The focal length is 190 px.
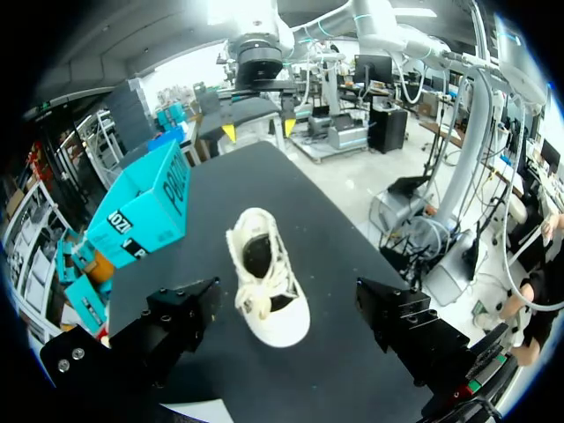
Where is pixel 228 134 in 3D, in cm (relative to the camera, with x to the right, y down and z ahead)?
(-9.6, -13.5, 27.3)

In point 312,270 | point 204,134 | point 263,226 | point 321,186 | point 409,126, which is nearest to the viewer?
point 312,270

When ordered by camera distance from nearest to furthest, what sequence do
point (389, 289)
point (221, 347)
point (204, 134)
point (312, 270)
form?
point (389, 289) < point (221, 347) < point (312, 270) < point (204, 134)

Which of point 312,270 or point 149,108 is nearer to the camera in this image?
point 312,270

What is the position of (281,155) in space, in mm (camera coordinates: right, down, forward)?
(-22, -220, 645)

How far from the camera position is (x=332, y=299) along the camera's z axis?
277mm

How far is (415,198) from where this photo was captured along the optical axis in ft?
3.138

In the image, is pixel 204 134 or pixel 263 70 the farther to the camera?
pixel 204 134

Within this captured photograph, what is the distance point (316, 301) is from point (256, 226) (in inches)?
7.44

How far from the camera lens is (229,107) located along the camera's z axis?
0.258 metres

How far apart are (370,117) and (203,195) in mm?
2093

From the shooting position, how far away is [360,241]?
34.8cm

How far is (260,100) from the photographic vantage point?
1.683 meters

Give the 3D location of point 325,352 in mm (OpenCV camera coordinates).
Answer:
(56, 199, 218)

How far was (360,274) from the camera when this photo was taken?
0.980ft

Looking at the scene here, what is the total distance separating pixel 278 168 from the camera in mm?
577

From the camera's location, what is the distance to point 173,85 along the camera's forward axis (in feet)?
8.851

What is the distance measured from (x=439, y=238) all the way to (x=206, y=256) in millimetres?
1000

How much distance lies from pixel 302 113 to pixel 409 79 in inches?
95.47

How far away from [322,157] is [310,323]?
6.173 feet

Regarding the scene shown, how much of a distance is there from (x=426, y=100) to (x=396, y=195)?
374.8 centimetres

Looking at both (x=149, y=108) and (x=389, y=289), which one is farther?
(x=149, y=108)

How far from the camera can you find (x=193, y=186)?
23.52 inches
